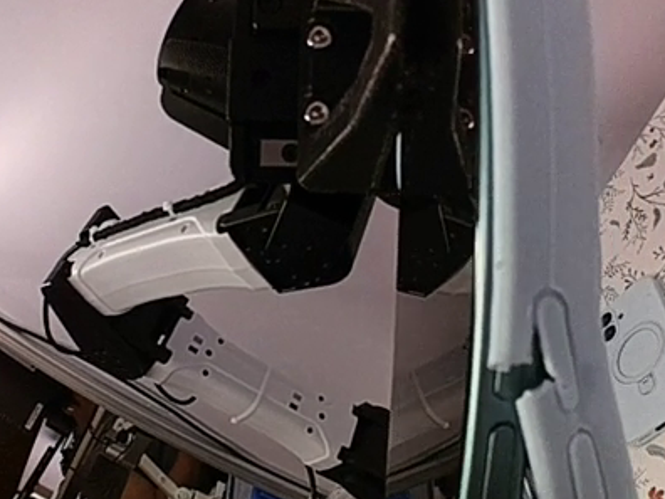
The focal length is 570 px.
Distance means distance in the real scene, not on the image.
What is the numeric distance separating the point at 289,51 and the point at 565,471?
146 mm

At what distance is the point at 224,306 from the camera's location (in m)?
0.752

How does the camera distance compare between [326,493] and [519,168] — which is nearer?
[519,168]

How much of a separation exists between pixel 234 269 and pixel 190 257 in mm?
31

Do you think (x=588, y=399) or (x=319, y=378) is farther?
(x=319, y=378)

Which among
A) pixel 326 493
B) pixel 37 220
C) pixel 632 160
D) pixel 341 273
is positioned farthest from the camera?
pixel 326 493

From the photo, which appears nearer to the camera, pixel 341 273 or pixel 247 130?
pixel 247 130

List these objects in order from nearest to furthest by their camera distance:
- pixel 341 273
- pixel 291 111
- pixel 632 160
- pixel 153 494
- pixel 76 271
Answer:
pixel 291 111 < pixel 341 273 < pixel 76 271 < pixel 632 160 < pixel 153 494

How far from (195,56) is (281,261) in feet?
0.397

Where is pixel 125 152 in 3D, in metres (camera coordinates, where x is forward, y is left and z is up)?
(0.679, 0.259, 0.121)

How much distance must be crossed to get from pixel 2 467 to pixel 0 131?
14.434 feet

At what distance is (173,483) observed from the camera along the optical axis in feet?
4.474

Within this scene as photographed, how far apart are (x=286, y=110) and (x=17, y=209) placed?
0.674 metres

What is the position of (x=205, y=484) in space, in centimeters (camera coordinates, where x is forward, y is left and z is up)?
(142.3, 33.9, -62.9)

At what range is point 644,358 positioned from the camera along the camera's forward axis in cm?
41.2

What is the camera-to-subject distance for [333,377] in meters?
0.792

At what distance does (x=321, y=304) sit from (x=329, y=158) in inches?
24.19

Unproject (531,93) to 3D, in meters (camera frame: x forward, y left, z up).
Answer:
(0.054, -0.020, 0.016)

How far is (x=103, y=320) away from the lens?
0.421 metres

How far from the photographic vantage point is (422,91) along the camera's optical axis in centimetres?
11.1

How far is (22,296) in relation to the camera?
2.451 ft

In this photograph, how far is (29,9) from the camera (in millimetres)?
612

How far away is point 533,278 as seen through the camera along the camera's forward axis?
0.180ft
